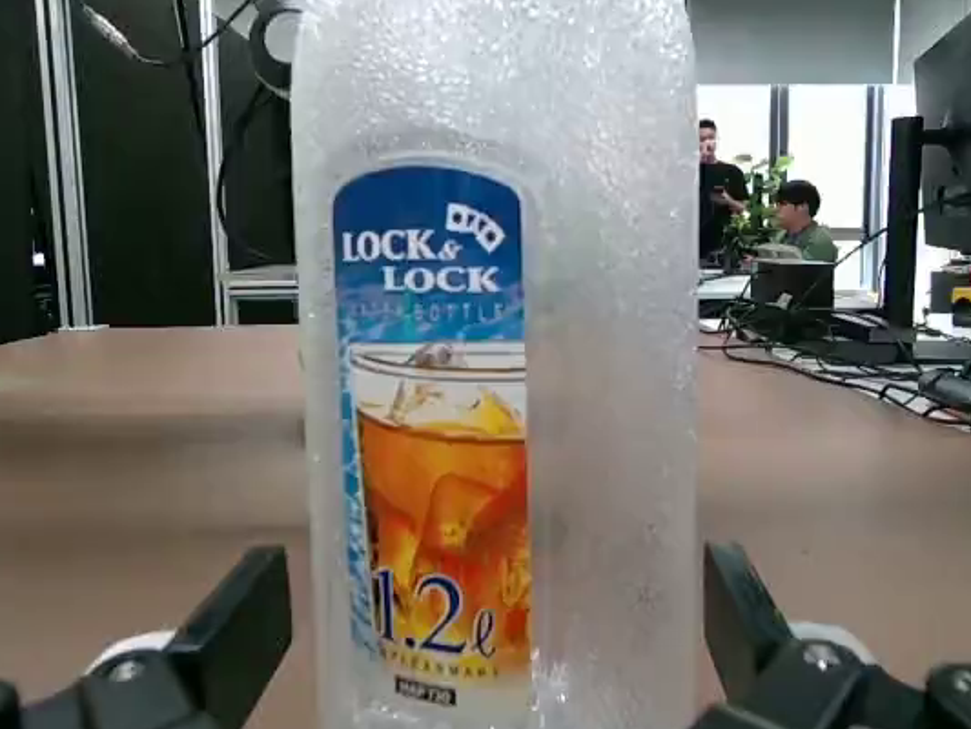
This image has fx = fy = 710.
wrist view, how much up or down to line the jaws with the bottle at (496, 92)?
In the gripper frame, the vertical correction needed to align with the bottle at (496, 92) is 0.095 metres up.
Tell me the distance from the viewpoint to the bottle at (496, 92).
The bottle at (496, 92) sits 0.121 metres from the camera.
